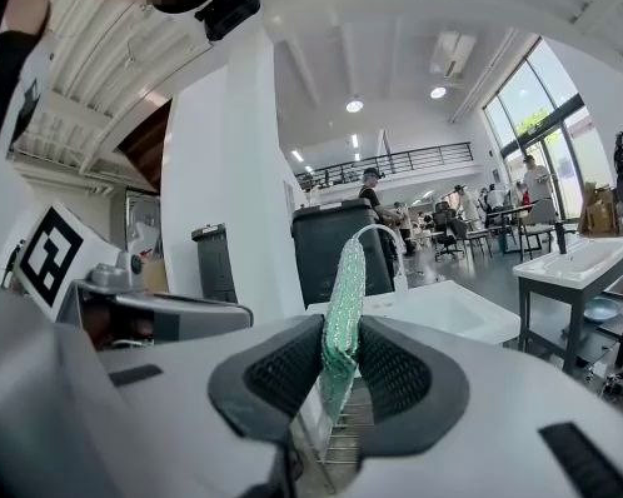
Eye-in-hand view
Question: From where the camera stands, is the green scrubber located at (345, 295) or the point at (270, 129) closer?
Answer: the green scrubber located at (345, 295)

